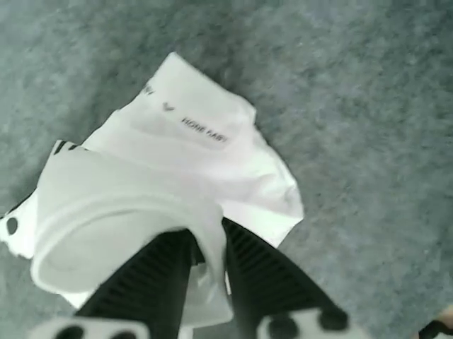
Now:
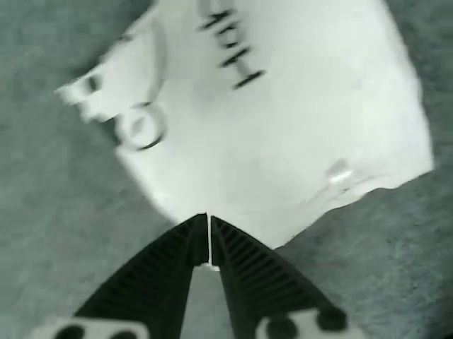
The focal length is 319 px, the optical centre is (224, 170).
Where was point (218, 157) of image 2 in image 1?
hidden
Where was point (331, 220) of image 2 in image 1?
hidden
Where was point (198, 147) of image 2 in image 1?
hidden
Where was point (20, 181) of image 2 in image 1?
out of view
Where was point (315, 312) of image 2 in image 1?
on the gripper
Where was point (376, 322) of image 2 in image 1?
out of view
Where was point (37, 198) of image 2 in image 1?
out of view
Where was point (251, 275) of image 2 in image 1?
on the gripper
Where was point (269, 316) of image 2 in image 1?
on the gripper
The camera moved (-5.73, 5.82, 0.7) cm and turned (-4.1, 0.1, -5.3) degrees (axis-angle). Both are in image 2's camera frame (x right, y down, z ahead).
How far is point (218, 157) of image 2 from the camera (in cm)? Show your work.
In image 1: hidden, so can't triangulate
Depth ~ 20.4 cm
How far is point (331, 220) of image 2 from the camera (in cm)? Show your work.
In image 1: hidden, so can't triangulate
Depth ~ 22.4 cm
